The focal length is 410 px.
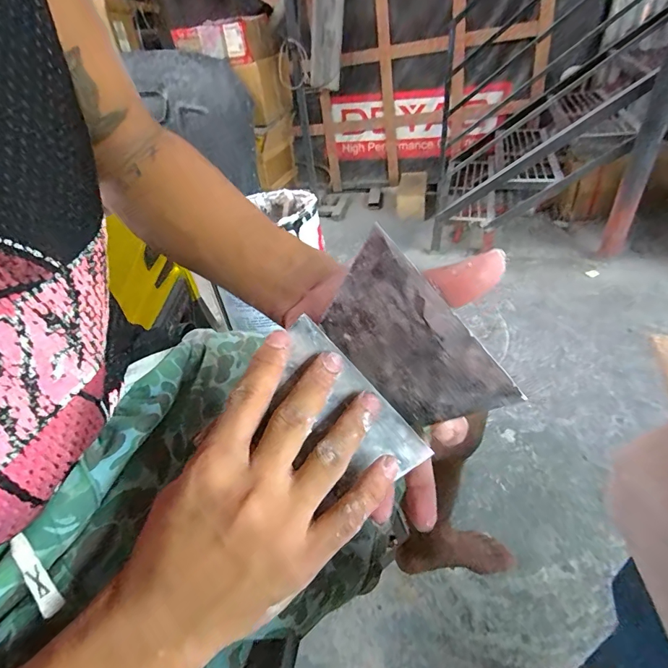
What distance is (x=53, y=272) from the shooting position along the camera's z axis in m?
0.19

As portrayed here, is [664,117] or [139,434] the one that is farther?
[664,117]

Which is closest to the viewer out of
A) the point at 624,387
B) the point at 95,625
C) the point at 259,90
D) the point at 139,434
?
the point at 95,625

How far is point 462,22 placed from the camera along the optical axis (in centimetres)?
218.2

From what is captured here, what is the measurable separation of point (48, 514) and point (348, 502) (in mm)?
163

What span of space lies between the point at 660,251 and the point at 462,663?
6.727 ft

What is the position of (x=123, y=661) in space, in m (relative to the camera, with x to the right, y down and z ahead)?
(-0.091, 0.141, 0.176)

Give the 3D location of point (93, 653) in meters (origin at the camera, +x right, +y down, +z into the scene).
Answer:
(-0.103, 0.137, 0.175)

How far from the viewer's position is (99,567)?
9.34 inches

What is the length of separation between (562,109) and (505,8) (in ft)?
1.97

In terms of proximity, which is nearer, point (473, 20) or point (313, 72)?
point (473, 20)

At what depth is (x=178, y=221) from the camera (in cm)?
31.6

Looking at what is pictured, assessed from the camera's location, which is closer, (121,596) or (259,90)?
(121,596)

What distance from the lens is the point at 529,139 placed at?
2.31 meters

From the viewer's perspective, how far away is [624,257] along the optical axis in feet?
6.86

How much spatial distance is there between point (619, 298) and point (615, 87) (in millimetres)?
1266

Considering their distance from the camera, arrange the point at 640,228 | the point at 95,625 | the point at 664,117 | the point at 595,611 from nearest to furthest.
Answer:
the point at 95,625
the point at 595,611
the point at 664,117
the point at 640,228

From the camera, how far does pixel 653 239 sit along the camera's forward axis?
6.586 ft

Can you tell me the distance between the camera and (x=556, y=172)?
2001 millimetres

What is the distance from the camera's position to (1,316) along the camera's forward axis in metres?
0.18

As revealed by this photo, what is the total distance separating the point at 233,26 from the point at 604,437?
2.68m

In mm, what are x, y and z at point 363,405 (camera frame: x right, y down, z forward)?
(17, 42, 236)

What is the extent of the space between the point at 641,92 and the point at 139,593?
2274mm
